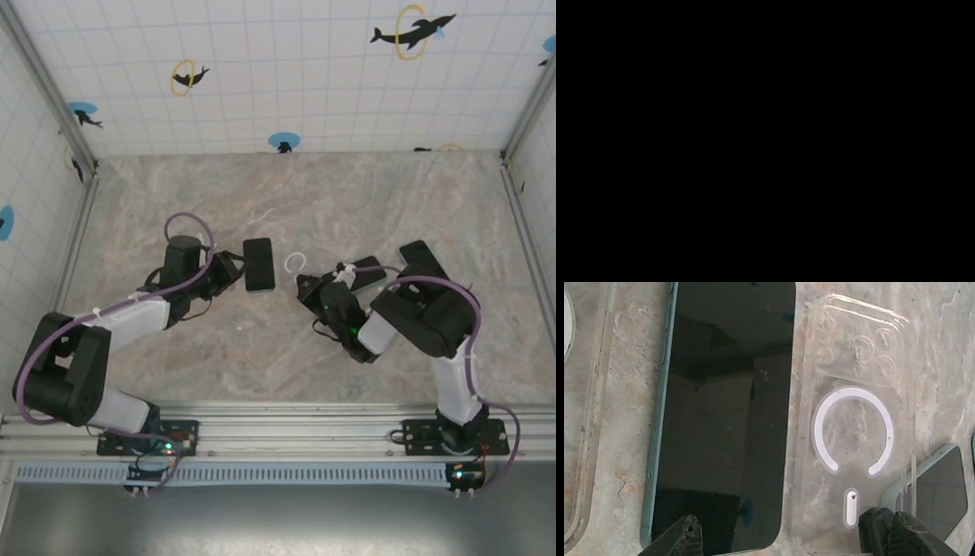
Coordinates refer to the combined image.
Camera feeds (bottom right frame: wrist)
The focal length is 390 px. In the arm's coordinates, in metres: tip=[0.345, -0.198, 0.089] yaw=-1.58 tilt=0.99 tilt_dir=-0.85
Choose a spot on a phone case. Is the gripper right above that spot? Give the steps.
Phone case: at (856, 440)
Going straight down, the gripper lands at: (645, 503)
Error right in the image ≈ 0.152 m
Error up in the image ≈ 0.025 m
Image right, in the arm's axes = (cos(yaw), sin(yaw)) = (cos(-1.58), sin(-1.58)) = (-0.009, -1.000)
Image up, in the arm's axes = (-sin(yaw), cos(yaw)) = (1.000, -0.009)
Move = error right · image right + error up · image up = 0.152 · (-0.009, -1.000) + 0.025 · (1.000, -0.009) = (0.024, -0.152) m
New position = tip + move = (0.345, -0.198) + (0.024, -0.152) = (0.369, -0.350) m
Length of the move = √(0.024² + (-0.152)²) = 0.154 m
Lined up (within 0.02 m)? 0.154 ≥ 0.02, so no
